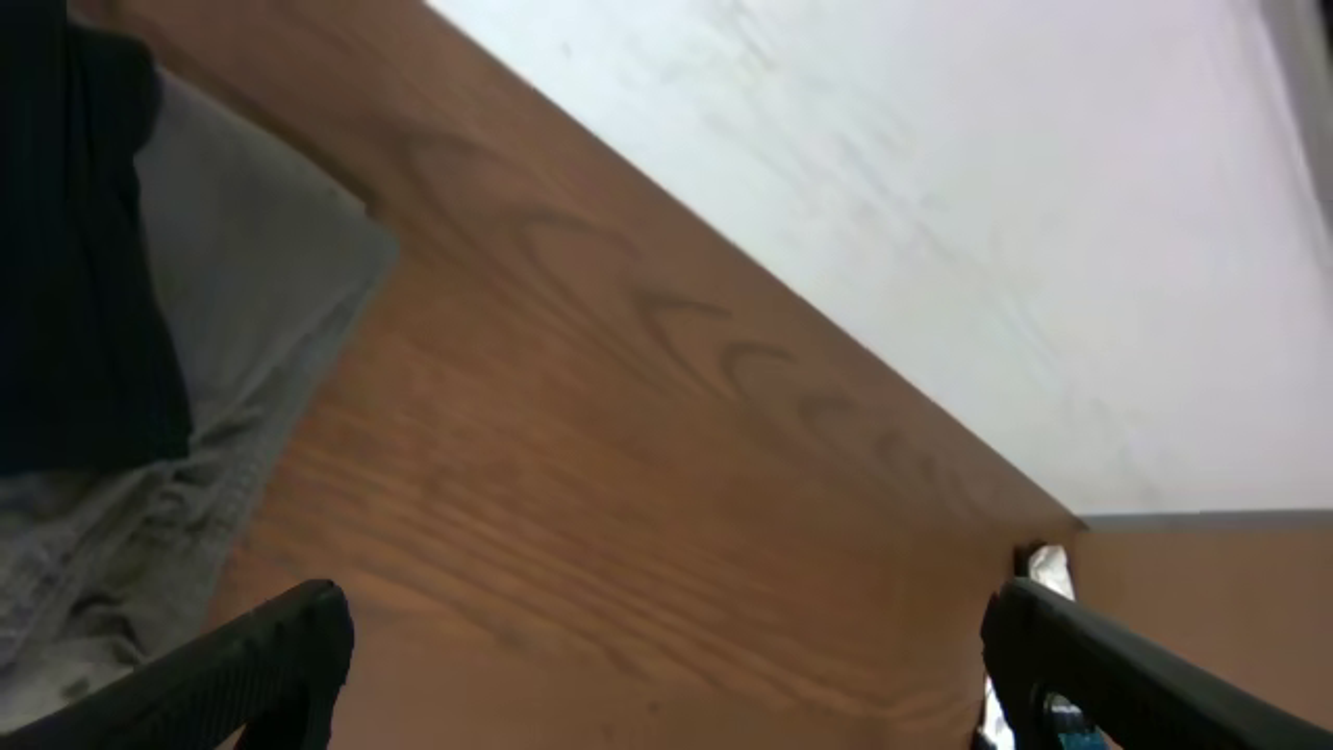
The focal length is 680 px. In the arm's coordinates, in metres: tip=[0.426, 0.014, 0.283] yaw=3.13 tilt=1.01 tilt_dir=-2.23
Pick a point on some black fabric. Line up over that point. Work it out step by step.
Black fabric: pixel (94, 407)
Spot straight below the gripper: (215, 581)
Error right in the picture ~ -0.058 m
Error up in the picture ~ 0.058 m
Picture right, in the arm's axes = (cos(yaw), sin(yaw)) = (cos(3.13), sin(3.13)) = (-1.000, 0.012)
Picture up, in the arm's axes = (-sin(yaw), cos(yaw)) = (-0.012, -1.000)
Move = error right * picture right + error up * picture up = -0.058 * (-1.000, 0.012) + 0.058 * (-0.012, -1.000) = (0.057, -0.059) m
Target = tip + move = (0.426, 0.014) + (0.057, -0.059) = (0.483, -0.045) m
Distance to move = sqrt(0.057**2 + (-0.059)**2) = 0.082 m
Lined up before the move (within 0.02 m)? 0.082 >= 0.02, so no
